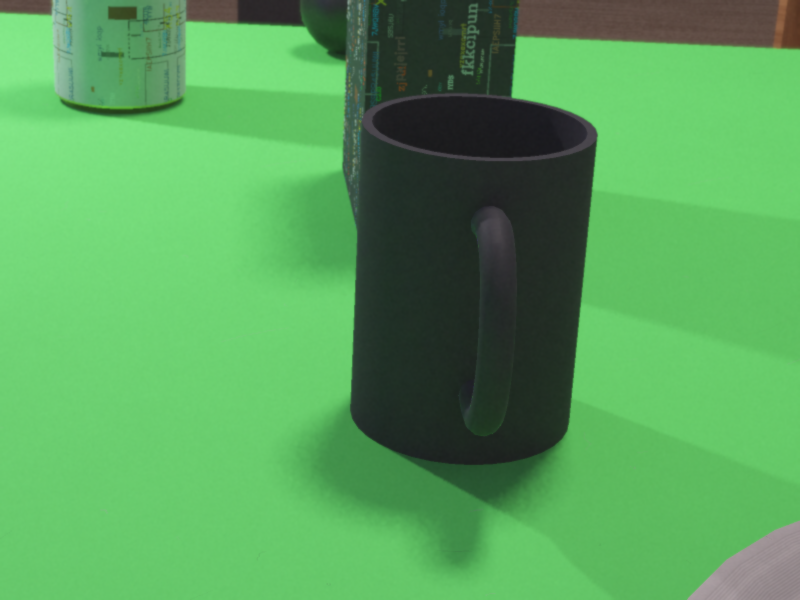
farther target (the point at [542, 470], the point at [104, 37]) ... The point at [104, 37]
farther target (the point at [162, 104], the mug at pixel [439, 275]) ... The point at [162, 104]
farther target (the point at [569, 131], the point at [602, 275]) ... The point at [602, 275]
farther target (the point at [441, 64], the point at [352, 497]) ... The point at [441, 64]
spatial distance the mug at pixel [439, 275] to the point at [104, 37] ... 37.6 cm
the point at [441, 64] distance from the point at [542, 470] ... 20.4 cm
